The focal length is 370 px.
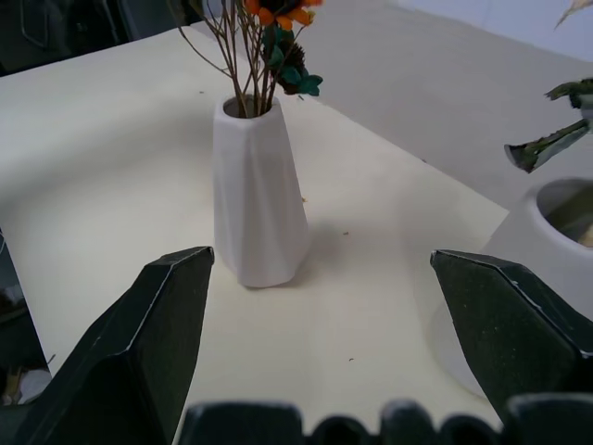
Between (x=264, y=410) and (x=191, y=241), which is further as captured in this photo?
(x=191, y=241)

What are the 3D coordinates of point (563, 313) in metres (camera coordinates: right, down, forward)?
(0.049, 0.017, 0.065)

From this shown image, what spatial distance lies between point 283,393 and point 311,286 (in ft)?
0.287

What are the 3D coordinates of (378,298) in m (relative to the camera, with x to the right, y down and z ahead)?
(0.070, 0.063, 0.296)

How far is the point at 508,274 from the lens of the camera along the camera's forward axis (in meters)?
0.074

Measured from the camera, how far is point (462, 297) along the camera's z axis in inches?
3.48

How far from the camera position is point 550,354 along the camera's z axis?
0.062m

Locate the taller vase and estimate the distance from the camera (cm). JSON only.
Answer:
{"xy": [259, 195], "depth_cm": 24.0}

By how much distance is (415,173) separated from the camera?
1.320 feet

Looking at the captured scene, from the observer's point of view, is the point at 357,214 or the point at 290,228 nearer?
the point at 290,228

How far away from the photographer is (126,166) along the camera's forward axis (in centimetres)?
41.7

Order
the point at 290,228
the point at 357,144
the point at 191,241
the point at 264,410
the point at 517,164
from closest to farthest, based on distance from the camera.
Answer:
the point at 264,410
the point at 517,164
the point at 290,228
the point at 191,241
the point at 357,144

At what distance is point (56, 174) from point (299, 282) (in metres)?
0.308

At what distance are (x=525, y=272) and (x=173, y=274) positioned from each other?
7.3 centimetres

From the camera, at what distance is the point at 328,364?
0.259m

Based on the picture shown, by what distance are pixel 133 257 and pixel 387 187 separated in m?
0.259

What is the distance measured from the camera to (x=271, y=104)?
22.6 centimetres

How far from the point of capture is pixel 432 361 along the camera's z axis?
0.853 feet
